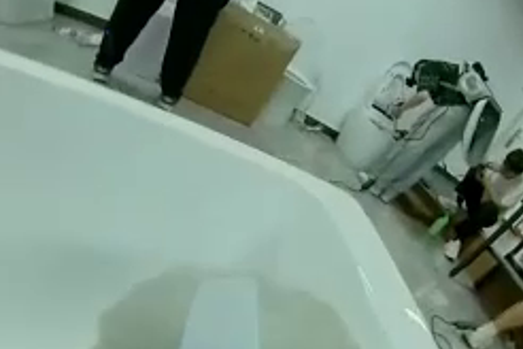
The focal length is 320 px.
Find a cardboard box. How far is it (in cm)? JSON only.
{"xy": [241, 64], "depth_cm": 179.2}
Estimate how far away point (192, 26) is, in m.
1.306
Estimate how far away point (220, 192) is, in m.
0.296
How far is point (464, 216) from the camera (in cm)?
235.1
